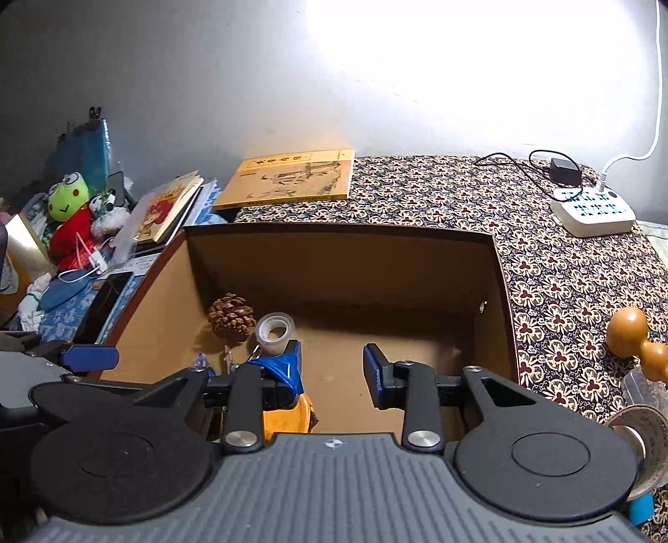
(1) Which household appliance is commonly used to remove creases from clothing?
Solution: An iron
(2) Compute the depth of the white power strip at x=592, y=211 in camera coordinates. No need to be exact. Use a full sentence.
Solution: From where the picture was taken, the white power strip at x=592, y=211 is about 35cm away.
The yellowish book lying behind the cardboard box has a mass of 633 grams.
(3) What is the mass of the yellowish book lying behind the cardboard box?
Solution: The book has a mass of 633 grams.
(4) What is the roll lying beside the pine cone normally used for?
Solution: It is normally used for sticking or sealing things together.
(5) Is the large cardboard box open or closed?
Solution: Open
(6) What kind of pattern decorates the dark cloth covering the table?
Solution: A repeating floral pattern
